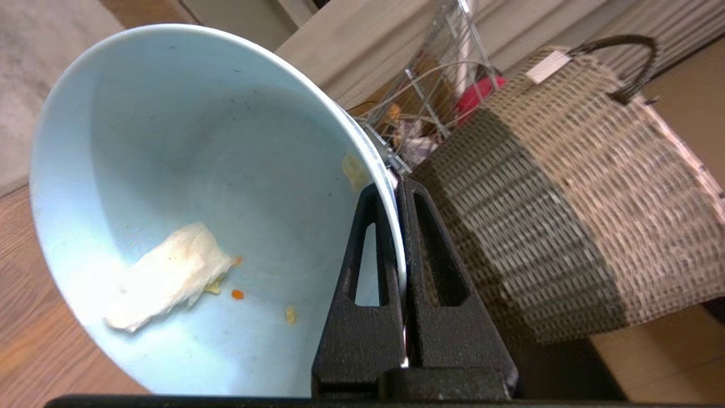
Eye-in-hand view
Along the camera's viewing axis, the woven basket is 0.452 m out.
Side to side, the width of the pale crumpled scrap is about 0.022 m.
Seen from the camera, the pale crumpled scrap lies at a depth of 0.137 m.
